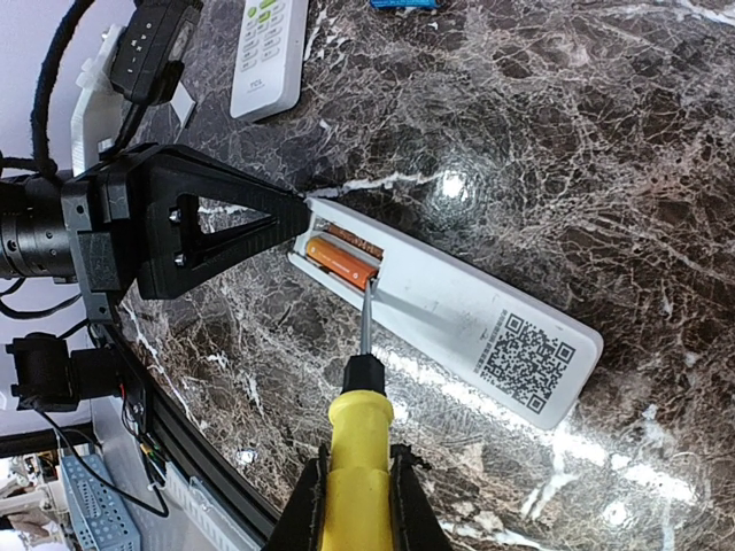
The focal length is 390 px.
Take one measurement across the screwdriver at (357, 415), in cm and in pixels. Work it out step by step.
Physical span ≈ 1.8 cm
Edge pixels: (330, 415), (393, 415)
Span in the image = 393 - 330 = 63 px
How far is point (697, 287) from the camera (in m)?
0.101
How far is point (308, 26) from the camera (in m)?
0.217
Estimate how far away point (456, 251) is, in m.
0.162
